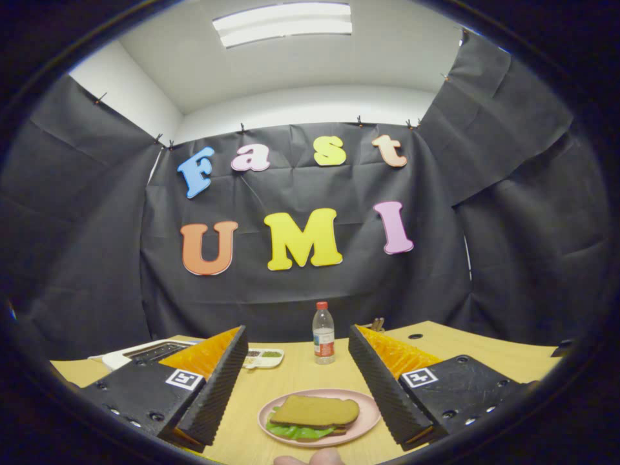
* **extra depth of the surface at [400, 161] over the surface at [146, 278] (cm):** 32.7
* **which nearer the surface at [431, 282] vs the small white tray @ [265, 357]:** small white tray @ [265, 357]
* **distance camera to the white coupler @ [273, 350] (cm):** not in frame
